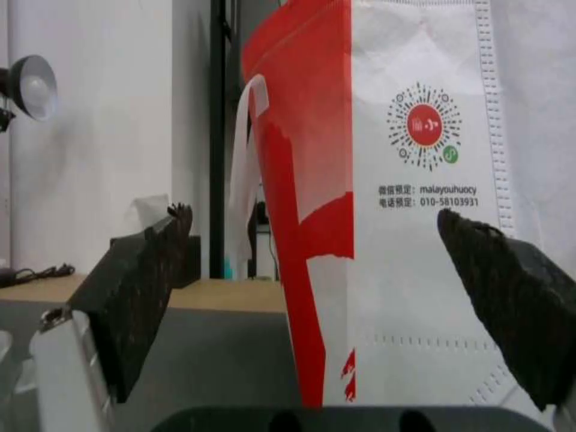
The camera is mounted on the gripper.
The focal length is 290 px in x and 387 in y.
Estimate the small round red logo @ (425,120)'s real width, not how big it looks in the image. 2.2 centimeters.
